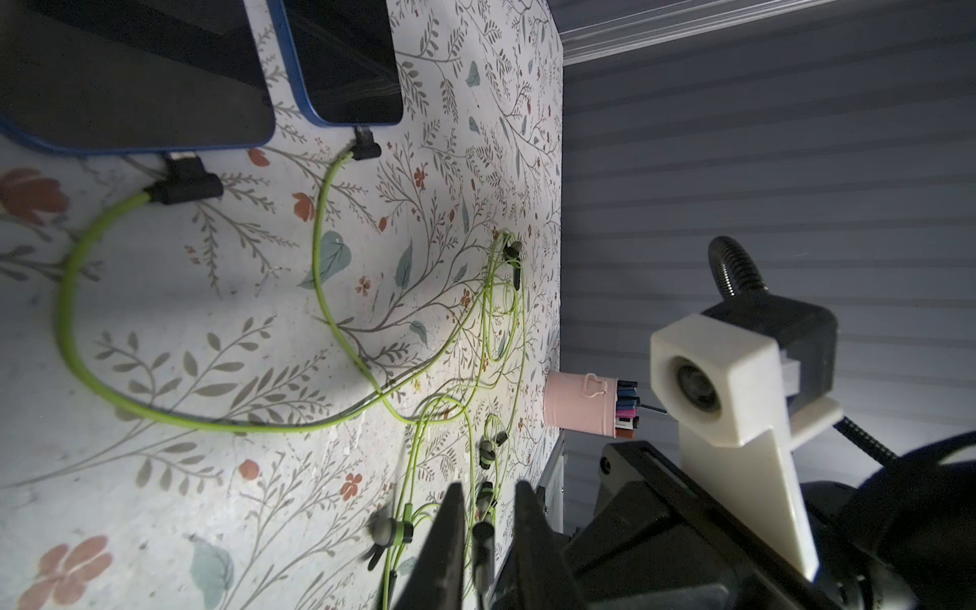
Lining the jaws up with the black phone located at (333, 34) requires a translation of 6.9 centimetres left and 12.0 centimetres up.
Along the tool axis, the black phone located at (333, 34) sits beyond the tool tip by 12.6 centimetres.
